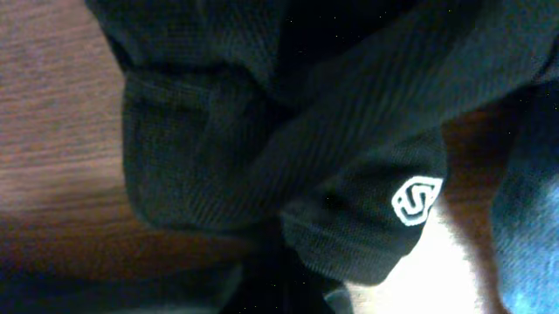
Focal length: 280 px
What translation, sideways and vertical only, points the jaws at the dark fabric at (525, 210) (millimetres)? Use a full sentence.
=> In the wrist camera view, aligning the jaws with the dark fabric at (525, 210) takes a move of 63 mm right and 29 mm up.
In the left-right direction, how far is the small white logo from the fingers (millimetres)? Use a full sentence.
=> Compared with the fingertips, the small white logo sits off to the side by 43 mm right.
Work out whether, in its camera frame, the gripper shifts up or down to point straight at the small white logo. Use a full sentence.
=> To point right at the small white logo, the image-frame shift for the gripper is up.
